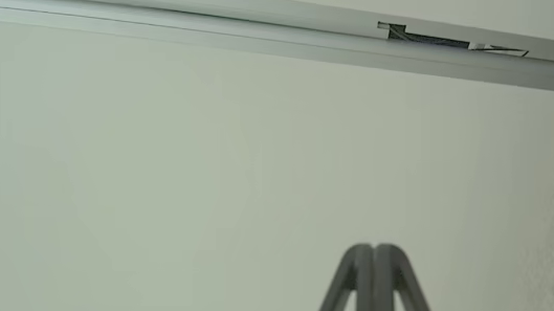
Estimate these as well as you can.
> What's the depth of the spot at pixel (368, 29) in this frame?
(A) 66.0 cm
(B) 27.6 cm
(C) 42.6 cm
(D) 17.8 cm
A
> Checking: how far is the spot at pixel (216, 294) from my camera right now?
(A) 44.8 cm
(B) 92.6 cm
B
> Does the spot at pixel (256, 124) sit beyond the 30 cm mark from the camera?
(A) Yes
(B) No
A
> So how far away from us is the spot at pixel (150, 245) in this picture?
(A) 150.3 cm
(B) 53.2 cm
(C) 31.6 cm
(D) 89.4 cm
D
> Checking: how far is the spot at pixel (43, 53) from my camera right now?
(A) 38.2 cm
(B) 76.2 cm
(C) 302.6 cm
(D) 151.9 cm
B
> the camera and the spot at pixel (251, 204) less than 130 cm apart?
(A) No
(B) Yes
B
